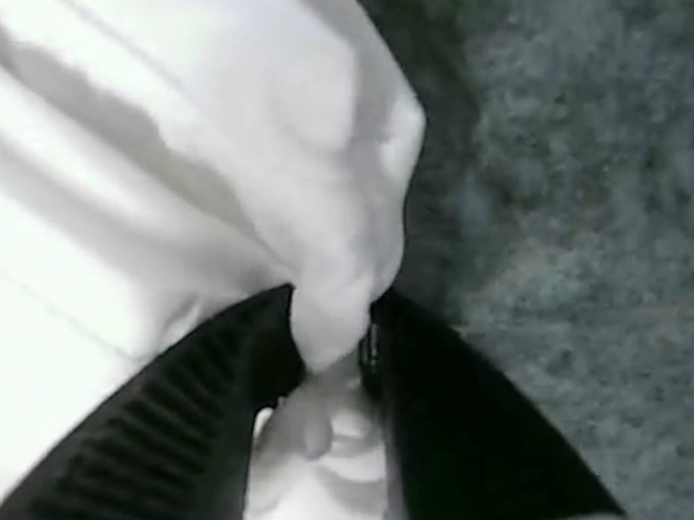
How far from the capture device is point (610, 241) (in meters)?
0.112

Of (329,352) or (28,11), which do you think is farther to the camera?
(329,352)

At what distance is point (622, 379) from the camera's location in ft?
0.418

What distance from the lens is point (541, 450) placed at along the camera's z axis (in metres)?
0.094

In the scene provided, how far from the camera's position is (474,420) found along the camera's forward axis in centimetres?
10.0

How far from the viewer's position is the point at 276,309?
0.120 meters

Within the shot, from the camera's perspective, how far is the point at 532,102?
10.0 cm

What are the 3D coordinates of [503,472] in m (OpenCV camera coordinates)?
(0.018, 0.025, 0.093)

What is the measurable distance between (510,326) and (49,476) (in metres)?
0.068

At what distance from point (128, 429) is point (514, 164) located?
0.196 feet

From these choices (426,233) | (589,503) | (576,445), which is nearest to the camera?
(589,503)

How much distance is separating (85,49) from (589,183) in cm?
7.0

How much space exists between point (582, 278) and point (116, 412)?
0.221ft

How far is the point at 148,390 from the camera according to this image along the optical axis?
0.342 ft

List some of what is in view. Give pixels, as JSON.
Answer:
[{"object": "white shirt", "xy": [85, 138]}]

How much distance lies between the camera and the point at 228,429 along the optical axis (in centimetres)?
10.0

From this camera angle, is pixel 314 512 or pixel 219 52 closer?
pixel 219 52

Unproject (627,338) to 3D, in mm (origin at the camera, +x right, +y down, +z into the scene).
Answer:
(44, 12, 122)
